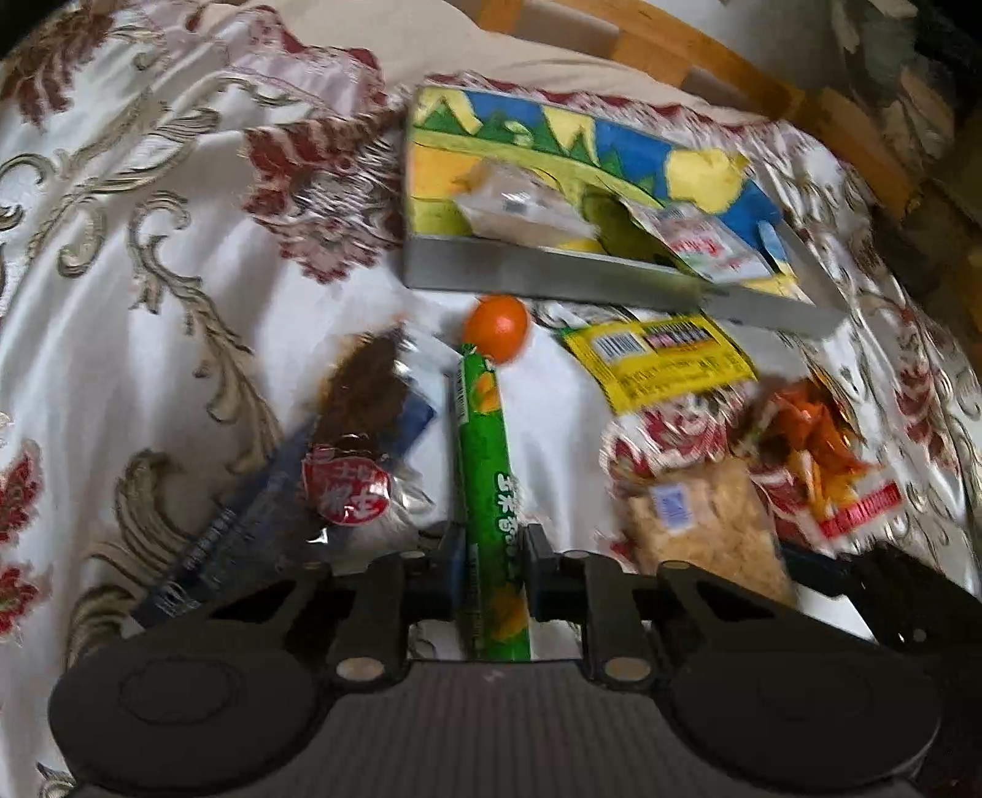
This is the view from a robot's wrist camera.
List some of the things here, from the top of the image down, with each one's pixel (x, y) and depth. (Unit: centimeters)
1. colorful cardboard box: [593, 161]; 36.6 cm
2. clear plastic snack packet: [501, 200]; 17.2 cm
3. clear plastic snack packet: [703, 243]; 26.5 cm
4. orange fruit: [498, 326]; 19.1 cm
5. yellow snack packet: [636, 365]; 21.2 cm
6. brown biscuit packet: [362, 403]; 15.6 cm
7. clear plastic snack packet: [802, 444]; 21.7 cm
8. clear plastic snack packet: [340, 491]; 13.5 cm
9. clear plastic snack packet: [711, 516]; 18.4 cm
10. dark blue packet: [243, 546]; 11.8 cm
11. green white snack packet: [500, 630]; 12.4 cm

